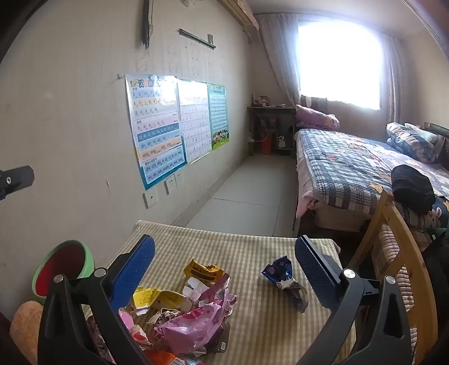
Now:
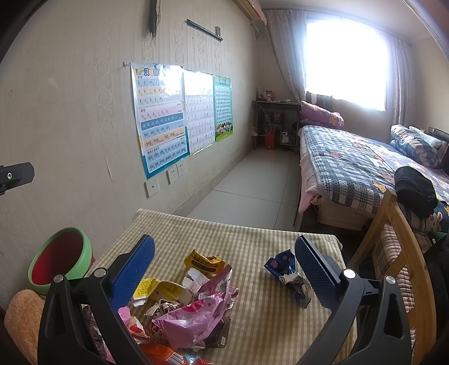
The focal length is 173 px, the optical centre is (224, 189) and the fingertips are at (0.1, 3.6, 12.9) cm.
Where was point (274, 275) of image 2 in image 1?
[272, 282]
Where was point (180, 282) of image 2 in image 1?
[180, 291]
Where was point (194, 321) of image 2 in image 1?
[194, 327]
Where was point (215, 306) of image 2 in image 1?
[214, 313]
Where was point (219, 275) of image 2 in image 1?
[217, 283]
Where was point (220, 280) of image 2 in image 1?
[219, 288]
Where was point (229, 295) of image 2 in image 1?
[227, 302]
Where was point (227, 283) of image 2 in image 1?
[225, 291]
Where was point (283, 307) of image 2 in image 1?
[281, 312]
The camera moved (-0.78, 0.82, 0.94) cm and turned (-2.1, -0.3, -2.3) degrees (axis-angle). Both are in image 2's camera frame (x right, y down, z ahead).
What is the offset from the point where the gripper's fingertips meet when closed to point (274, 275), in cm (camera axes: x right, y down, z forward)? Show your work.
In image 1: (272, 282)
Lens distortion: too large to triangulate
Estimated depth ≈ 27.5 cm
Right of the camera ≈ 9.0 cm
Down from the camera ≈ 15.6 cm
From the fingertips = (right, down, depth) - fingertips = (9.0, 15.6, 27.5) - (0.1, 3.6, 12.9) = (8.9, 12.0, 14.6) cm
If I closed now, would that point be between the fingertips? no
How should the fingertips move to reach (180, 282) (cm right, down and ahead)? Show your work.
In image 1: (180, 291)
Lens distortion: too large to triangulate
Estimated depth ≈ 28.4 cm
Right of the camera ≈ -8.5 cm
Down from the camera ≈ 17.4 cm
From the fingertips = (right, down, depth) - fingertips = (-8.5, 17.4, 28.4) - (0.1, 3.6, 12.9) = (-8.6, 13.8, 15.5) cm
If I closed now, would that point be between the fingertips? no
